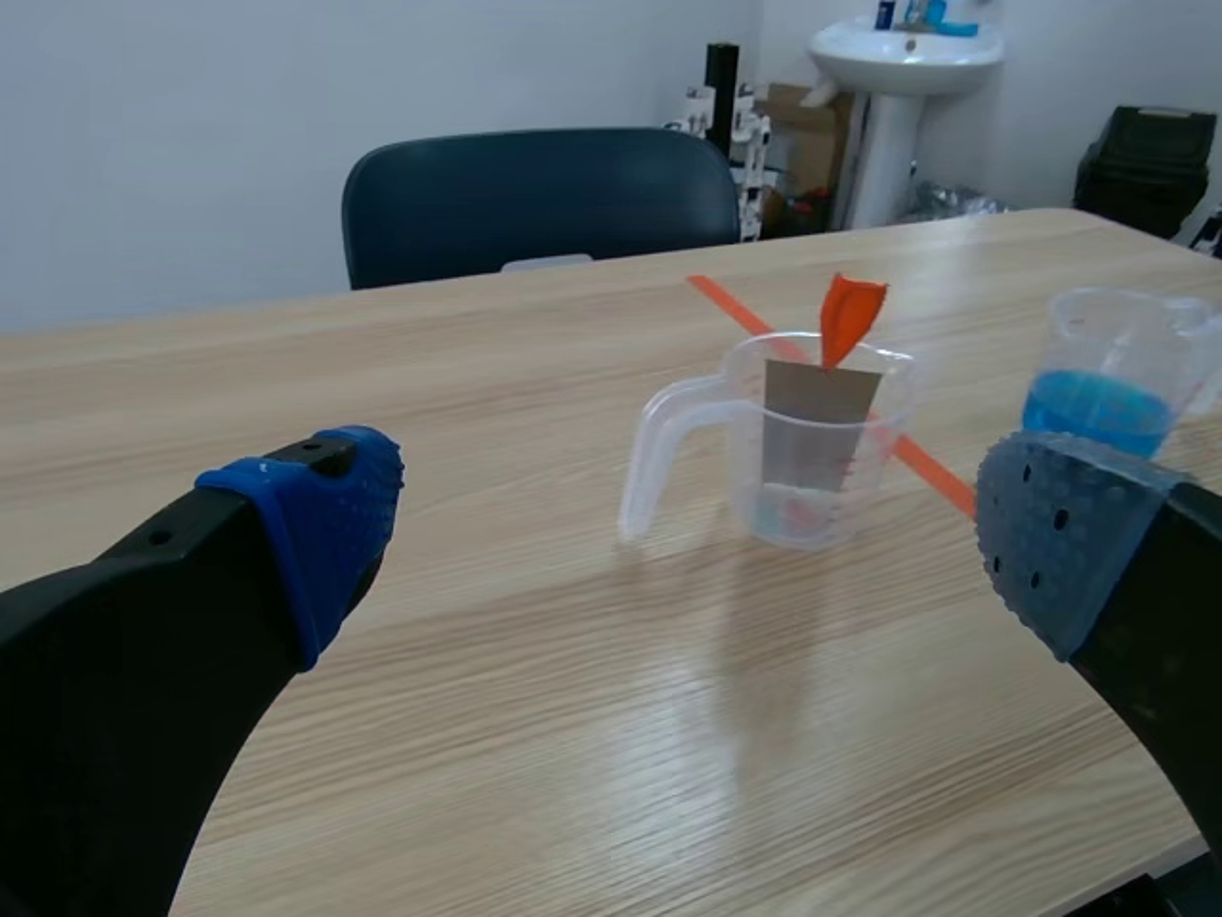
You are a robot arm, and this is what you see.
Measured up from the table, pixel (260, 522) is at 7.8 inches.
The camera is 10.1 inches above the table.
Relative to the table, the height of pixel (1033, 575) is 7.3 inches.
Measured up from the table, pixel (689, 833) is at 0.0 inches.
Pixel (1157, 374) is 3.0 inches above the table.
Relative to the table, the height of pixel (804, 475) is 2.2 inches.
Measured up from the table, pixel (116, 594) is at 8.0 inches.
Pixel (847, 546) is 0.0 inches above the table.
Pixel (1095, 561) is 7.7 inches above the table.
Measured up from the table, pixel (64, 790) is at 7.6 inches.
